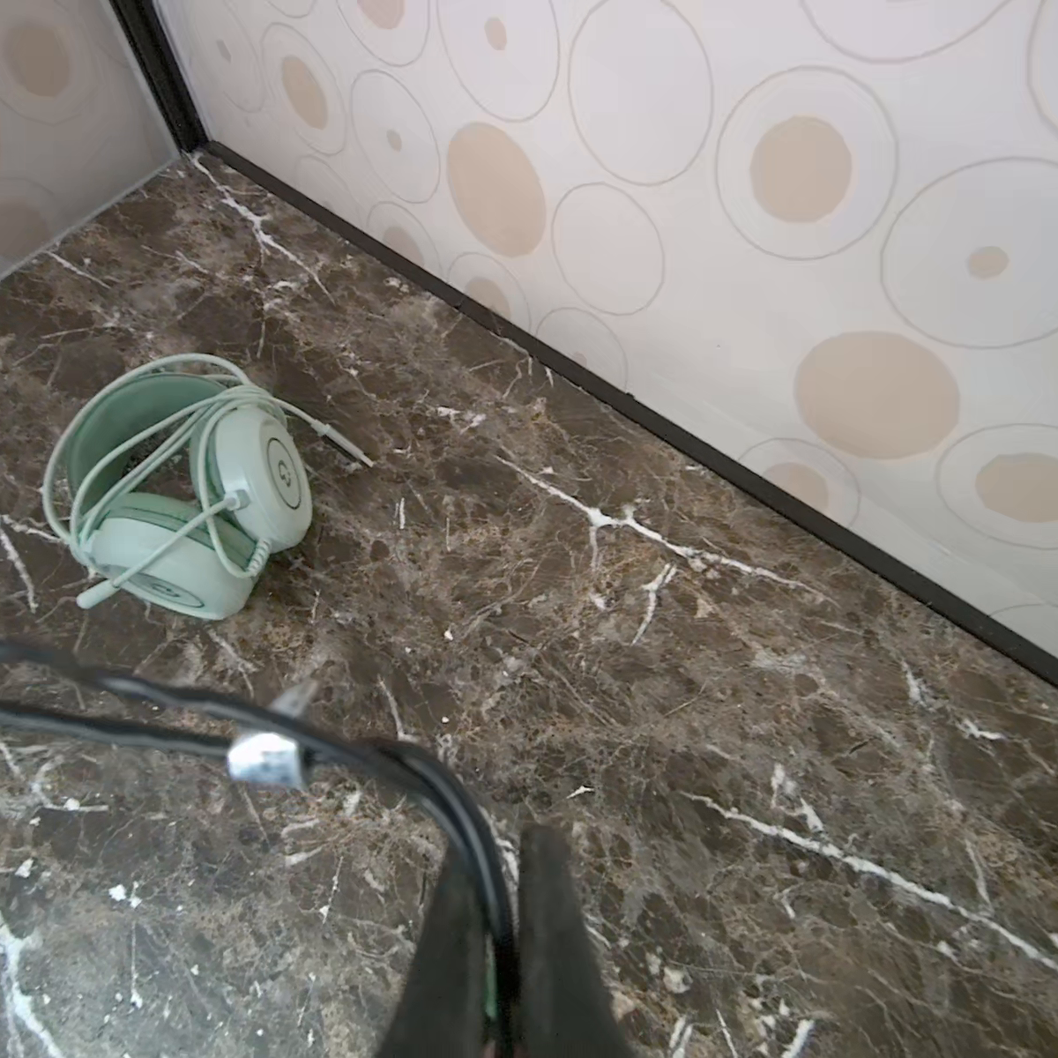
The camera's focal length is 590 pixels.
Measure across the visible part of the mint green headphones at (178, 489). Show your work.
Physical size ≈ 20.9 cm
Edge pixels: (77, 600), (267, 392)
Size in the image = √((267 − 77)² + (600 − 392)²) = 282 px
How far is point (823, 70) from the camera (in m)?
0.31
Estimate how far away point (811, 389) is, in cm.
44.5
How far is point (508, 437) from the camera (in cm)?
51.4
